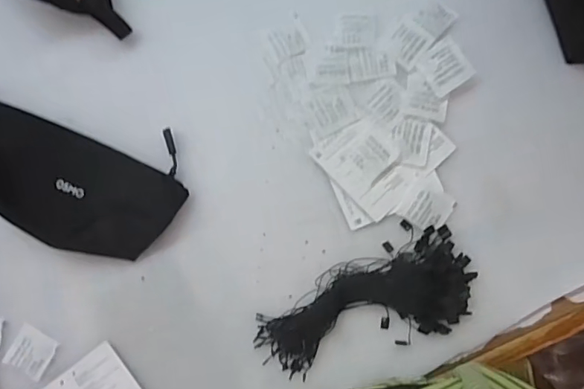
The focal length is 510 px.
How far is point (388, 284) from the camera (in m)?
0.429
